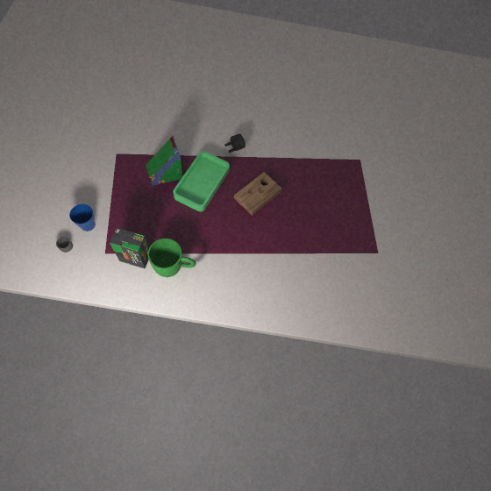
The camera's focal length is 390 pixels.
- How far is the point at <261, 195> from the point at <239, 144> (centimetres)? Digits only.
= 15.7
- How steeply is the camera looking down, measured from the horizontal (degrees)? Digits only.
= 65
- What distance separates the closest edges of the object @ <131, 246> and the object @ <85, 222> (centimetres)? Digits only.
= 8.4
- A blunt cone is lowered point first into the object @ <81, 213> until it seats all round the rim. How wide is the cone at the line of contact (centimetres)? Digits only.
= 4.8
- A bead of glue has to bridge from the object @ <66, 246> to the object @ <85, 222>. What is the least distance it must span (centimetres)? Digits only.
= 3.3
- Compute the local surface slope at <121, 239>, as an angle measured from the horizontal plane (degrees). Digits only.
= 0
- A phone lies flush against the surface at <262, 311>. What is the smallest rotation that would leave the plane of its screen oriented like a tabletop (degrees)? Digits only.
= 0
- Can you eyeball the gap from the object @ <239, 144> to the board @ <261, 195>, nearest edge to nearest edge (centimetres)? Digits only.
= 9.3
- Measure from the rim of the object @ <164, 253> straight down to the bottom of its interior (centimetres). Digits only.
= 6.5
